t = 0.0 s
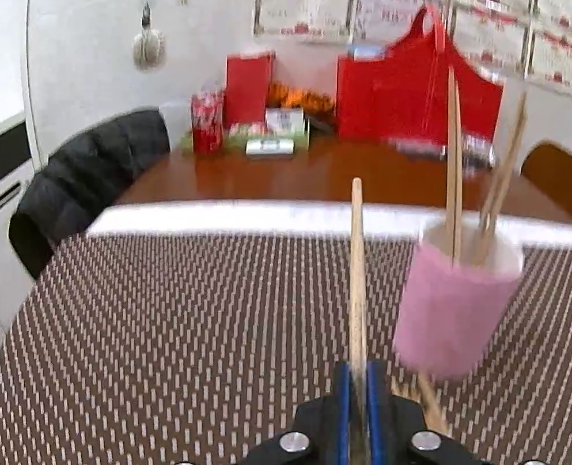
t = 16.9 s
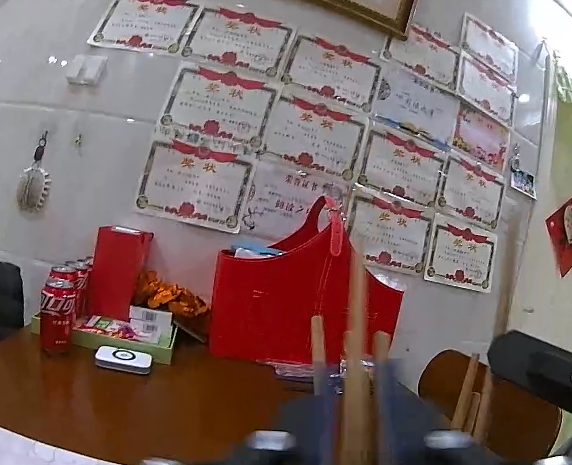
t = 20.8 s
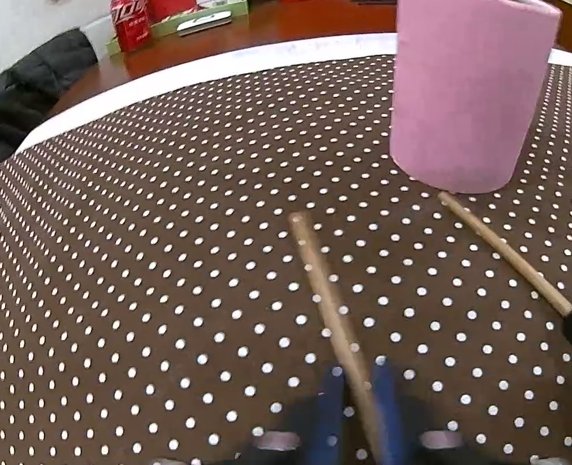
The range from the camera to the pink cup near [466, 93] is 5.4in.
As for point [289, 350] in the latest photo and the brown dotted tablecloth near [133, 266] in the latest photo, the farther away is the brown dotted tablecloth near [133, 266] in the latest photo.
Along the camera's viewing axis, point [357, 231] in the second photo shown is 36.9in out.
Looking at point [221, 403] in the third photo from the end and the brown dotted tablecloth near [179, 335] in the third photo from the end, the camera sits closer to point [221, 403] in the third photo from the end.
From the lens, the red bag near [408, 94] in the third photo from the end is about 29.7in away.
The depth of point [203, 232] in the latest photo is 7.2in.
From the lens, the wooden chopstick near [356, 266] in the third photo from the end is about 6.1in away.
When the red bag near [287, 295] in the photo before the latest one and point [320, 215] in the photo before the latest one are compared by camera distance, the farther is point [320, 215] in the photo before the latest one.
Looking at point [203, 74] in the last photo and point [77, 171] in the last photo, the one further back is point [203, 74] in the last photo.
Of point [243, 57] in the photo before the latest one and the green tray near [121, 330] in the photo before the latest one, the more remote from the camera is point [243, 57] in the photo before the latest one.
